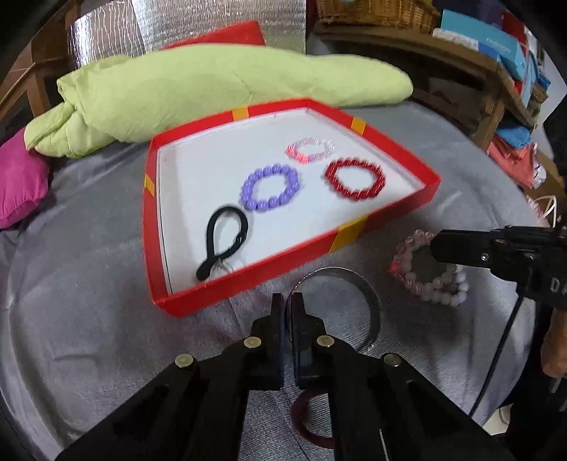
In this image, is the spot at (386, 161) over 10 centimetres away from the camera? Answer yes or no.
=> Yes.
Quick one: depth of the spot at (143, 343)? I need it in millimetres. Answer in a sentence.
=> From where the picture was taken, the spot at (143, 343) is about 119 millimetres away.
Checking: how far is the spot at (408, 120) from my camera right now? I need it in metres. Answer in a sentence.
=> From the lens, the spot at (408, 120) is about 0.355 metres away.
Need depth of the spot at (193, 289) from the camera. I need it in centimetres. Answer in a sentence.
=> Along the camera's viewing axis, the spot at (193, 289) is 11.6 centimetres out.
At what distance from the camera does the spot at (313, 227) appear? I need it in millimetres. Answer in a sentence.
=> The range from the camera to the spot at (313, 227) is 171 millimetres.
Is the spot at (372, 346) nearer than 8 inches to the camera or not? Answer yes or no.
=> Yes.
